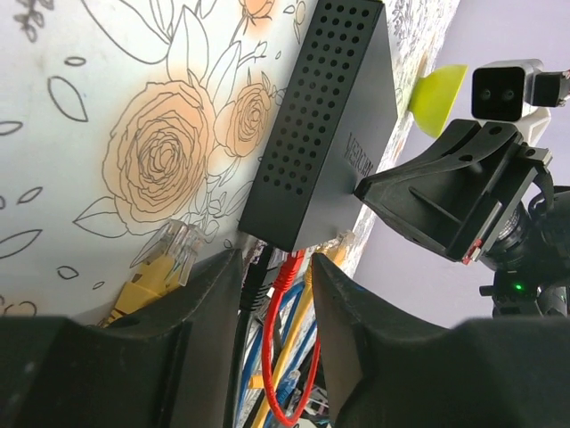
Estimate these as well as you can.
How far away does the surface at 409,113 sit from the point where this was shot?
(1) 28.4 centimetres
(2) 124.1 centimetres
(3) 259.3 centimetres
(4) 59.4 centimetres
(4)
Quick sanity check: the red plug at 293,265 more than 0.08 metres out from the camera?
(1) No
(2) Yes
(2)
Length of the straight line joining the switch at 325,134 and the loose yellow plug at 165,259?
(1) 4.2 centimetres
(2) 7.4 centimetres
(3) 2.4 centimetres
(2)
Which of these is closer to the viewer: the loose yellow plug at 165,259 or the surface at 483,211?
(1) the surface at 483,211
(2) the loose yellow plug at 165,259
(2)
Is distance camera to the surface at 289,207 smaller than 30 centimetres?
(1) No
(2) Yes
(2)
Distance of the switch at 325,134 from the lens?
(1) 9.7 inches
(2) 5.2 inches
(2)
